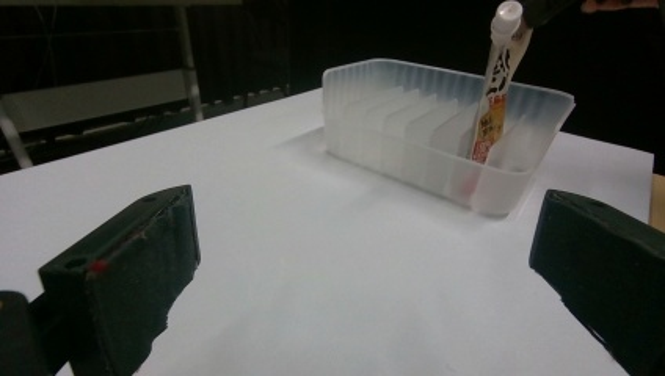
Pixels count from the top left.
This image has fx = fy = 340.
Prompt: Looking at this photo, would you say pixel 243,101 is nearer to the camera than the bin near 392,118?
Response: No

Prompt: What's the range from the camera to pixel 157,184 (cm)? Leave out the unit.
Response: 33.5

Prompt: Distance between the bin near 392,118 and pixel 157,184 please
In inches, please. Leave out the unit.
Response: 9.5

